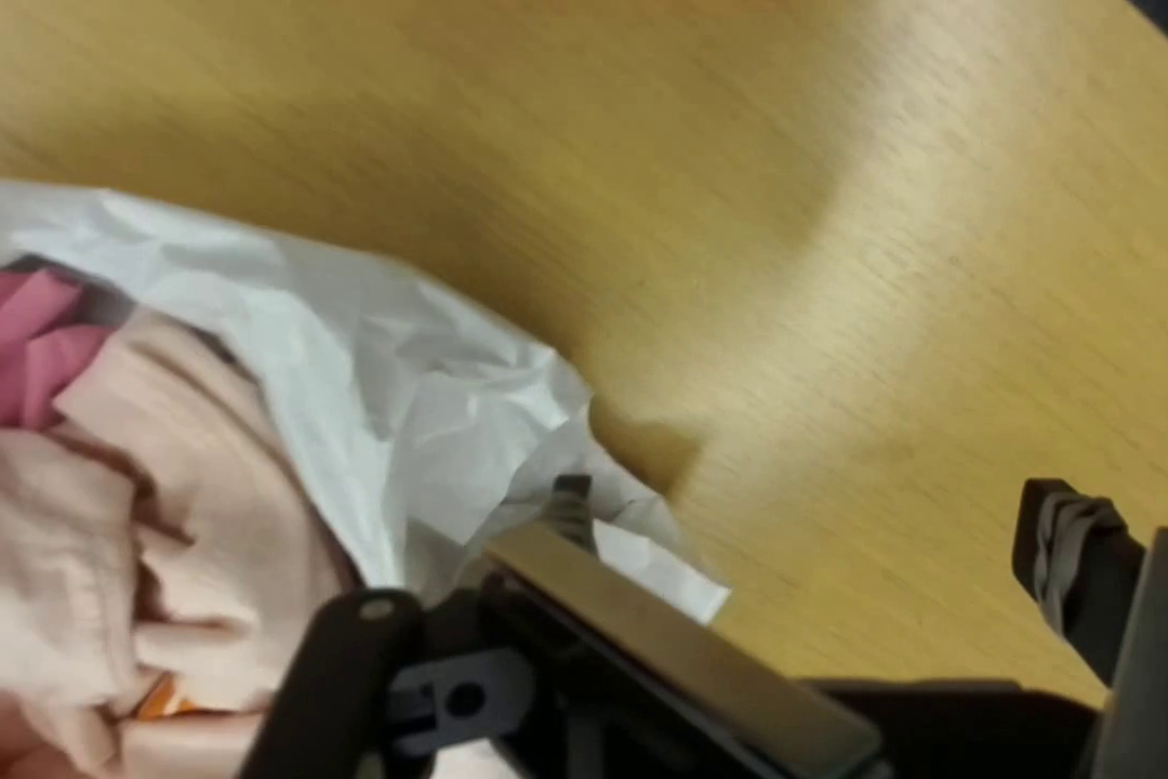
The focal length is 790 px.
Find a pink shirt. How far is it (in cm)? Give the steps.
Location: (27, 346)
Opposite edges: (38, 266), (38, 430)
Size in pixels = 430 - 266 = 164 px
Actual size ≈ 4.1 cm
Depth = focal length × actual size / size in pixels = 790 × 4.1 / 164 = 19.7 cm
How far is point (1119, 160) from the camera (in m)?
0.23
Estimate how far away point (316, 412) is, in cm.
18.4
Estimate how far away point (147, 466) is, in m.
0.20
